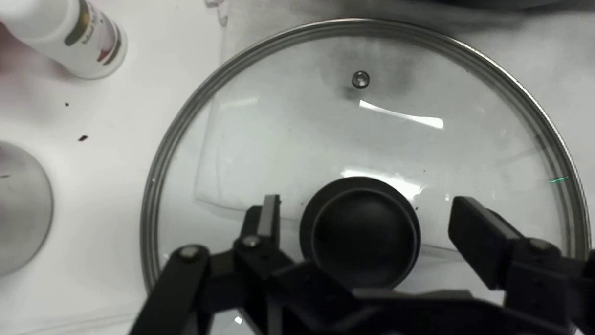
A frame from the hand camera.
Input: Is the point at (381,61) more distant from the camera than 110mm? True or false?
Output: True
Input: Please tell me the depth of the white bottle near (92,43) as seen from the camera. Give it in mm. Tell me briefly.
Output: Roughly 216mm from the viewpoint.
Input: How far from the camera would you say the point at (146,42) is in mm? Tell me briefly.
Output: The camera is 248mm from the point at (146,42).
